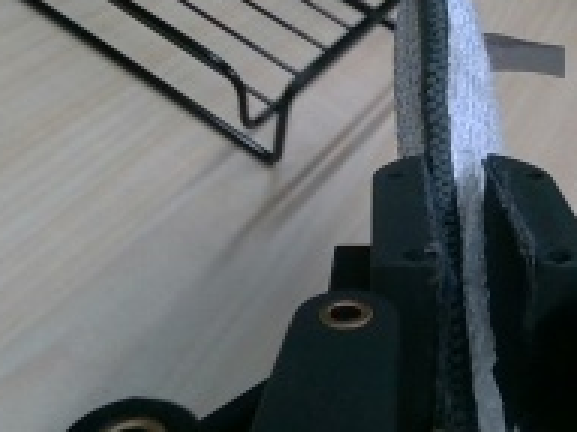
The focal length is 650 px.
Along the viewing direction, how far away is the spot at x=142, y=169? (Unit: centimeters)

Close to 24.8 centimeters.

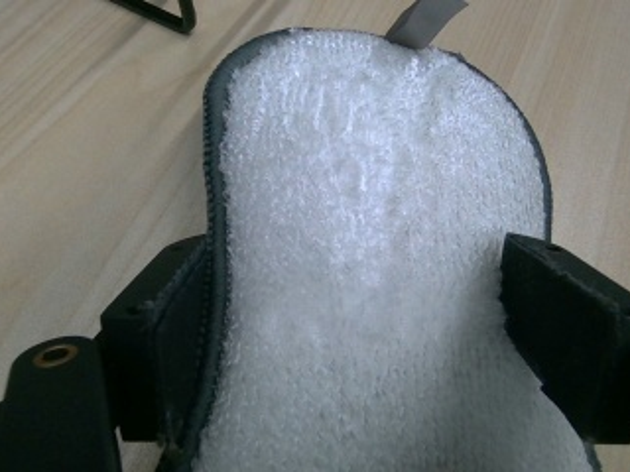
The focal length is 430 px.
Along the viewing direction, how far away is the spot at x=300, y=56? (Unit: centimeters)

Close to 11.3 centimeters.

